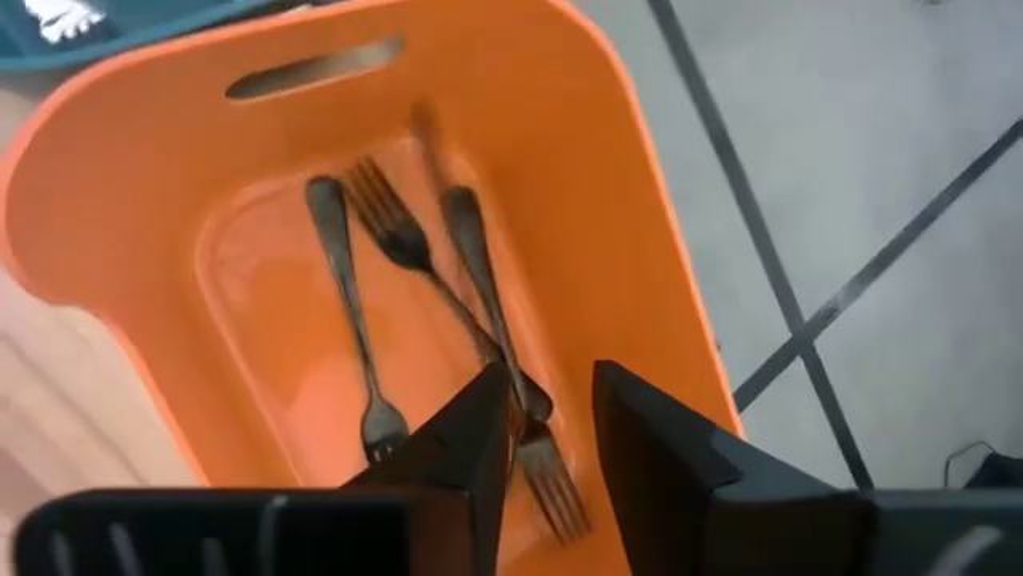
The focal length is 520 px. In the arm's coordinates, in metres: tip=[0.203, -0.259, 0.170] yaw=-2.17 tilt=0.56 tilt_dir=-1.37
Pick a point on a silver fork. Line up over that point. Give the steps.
Silver fork: at (537, 453)
Going straight down, the gripper lands at: (392, 335)
Gap right in the picture: about 0.085 m
Gap up in the picture: about -0.069 m
Picture right, in the arm's axes = (cos(yaw), sin(yaw)) = (cos(-2.17), sin(-2.17)) = (-0.564, -0.826)
Picture up, in the arm's axes = (-sin(yaw), cos(yaw)) = (0.826, -0.564)
Move = gap right * picture right + gap up * picture up = 0.085 * (-0.564, -0.826) + (-0.069) * (0.826, -0.564) = (-0.105, -0.031) m
Goal = tip + move = (0.203, -0.259) + (-0.105, -0.031) = (0.098, -0.290) m
Length of the move = sqrt((-0.105)^2 + (-0.031)^2) = 0.109 m
Lined up already (within 0.02 m)? 0.109 >= 0.02, so no
